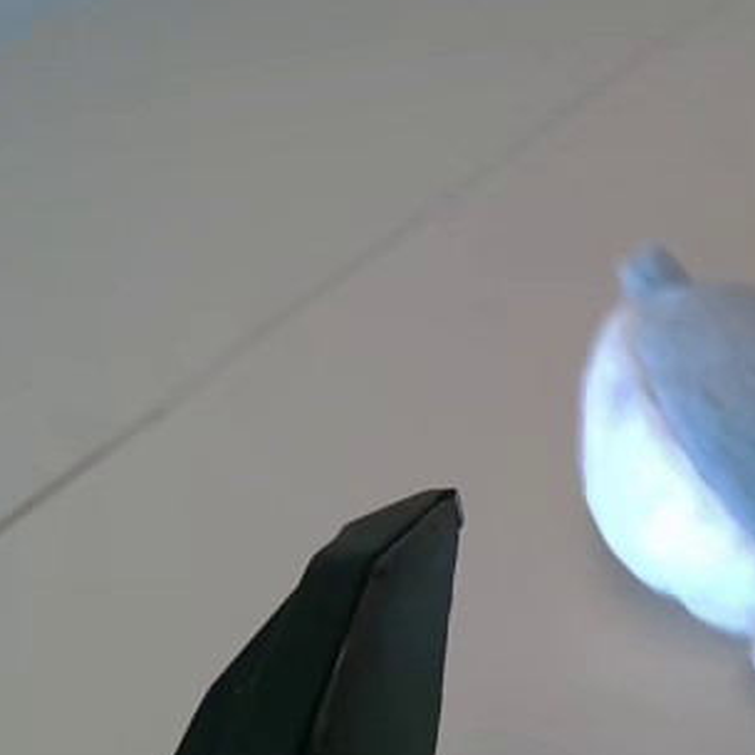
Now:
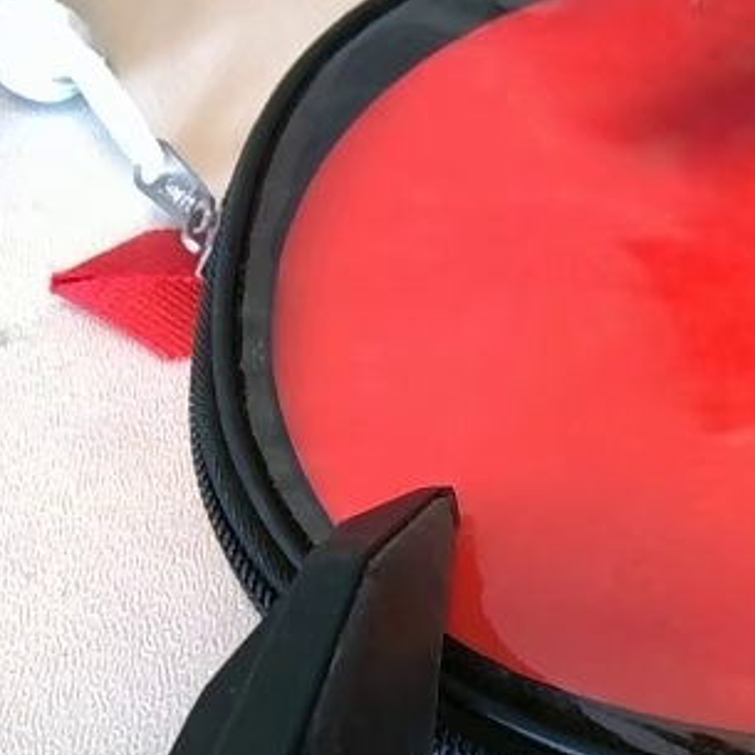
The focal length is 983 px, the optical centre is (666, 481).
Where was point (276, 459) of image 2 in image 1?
out of view
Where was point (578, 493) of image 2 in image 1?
out of view
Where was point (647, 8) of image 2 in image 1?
out of view
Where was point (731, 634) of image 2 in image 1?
out of view
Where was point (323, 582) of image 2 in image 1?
on the gripper
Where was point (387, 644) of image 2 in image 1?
on the gripper
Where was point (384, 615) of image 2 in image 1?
on the gripper
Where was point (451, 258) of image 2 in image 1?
out of view
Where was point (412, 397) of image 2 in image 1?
out of view
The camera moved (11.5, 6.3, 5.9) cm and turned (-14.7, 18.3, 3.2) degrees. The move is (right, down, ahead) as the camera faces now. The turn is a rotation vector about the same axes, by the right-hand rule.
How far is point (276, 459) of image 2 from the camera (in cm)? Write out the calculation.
In image 1: out of view, so can't triangulate
Estimated depth ≈ 13.0 cm
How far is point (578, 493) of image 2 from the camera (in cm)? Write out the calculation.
In image 1: out of view, so can't triangulate
Estimated depth ≈ 13.1 cm
